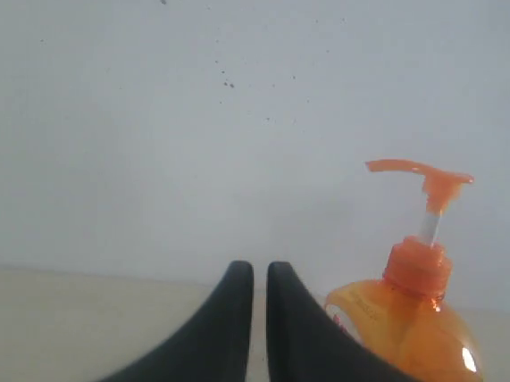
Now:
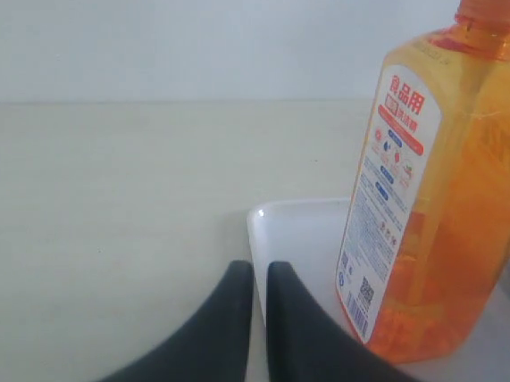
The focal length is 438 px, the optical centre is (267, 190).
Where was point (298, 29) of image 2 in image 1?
[259, 228]
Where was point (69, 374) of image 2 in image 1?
out of view
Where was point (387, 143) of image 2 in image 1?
hidden
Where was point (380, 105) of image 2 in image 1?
hidden
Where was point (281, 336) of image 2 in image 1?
on the gripper
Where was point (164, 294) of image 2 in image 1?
out of view
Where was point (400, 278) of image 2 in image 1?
out of view
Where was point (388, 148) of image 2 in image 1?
hidden
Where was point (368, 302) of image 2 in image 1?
out of view
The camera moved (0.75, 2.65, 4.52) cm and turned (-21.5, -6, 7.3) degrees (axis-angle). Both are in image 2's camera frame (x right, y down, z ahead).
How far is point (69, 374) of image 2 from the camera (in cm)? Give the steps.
Match in image 1: out of view, so can't triangulate
Depth by eye ≈ 29.9 cm
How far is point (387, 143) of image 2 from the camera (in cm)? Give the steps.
Match in image 1: hidden, so can't triangulate
Depth by eye ≈ 25.4 cm
